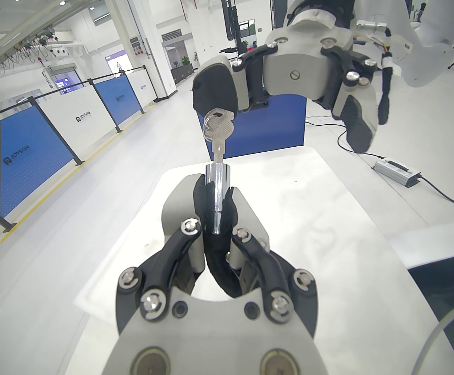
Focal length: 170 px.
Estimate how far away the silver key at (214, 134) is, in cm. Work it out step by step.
Actual size ≈ 2.2 cm
Endpoints: (202, 130), (226, 138)
Size in the image = √((226 − 202)² + (138 − 130)²) = 25 px
Depth = focal length × actual size ÷ size in the image = 170 × 2.2 ÷ 25 = 15.0 cm
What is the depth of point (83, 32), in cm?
450.4
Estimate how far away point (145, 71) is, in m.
5.278
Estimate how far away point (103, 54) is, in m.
4.882
